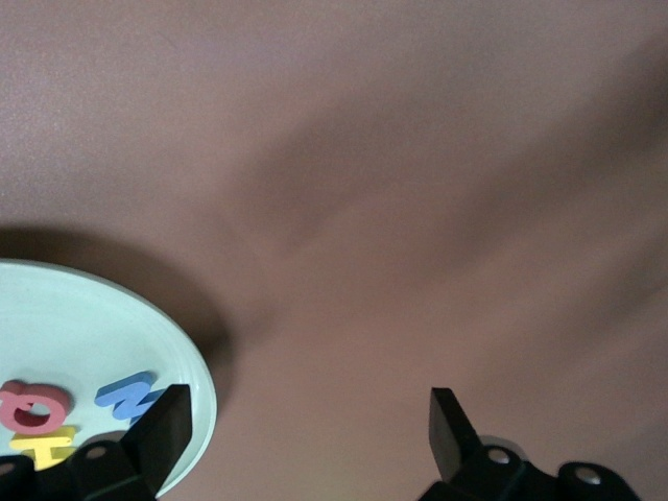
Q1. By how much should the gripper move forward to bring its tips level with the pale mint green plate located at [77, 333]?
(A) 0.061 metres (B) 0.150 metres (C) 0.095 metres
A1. (A)

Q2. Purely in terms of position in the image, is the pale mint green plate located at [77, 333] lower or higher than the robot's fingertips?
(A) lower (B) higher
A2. (B)

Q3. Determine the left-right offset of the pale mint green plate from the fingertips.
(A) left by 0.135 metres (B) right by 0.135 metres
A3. (A)

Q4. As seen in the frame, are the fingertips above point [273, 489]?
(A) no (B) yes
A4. (B)

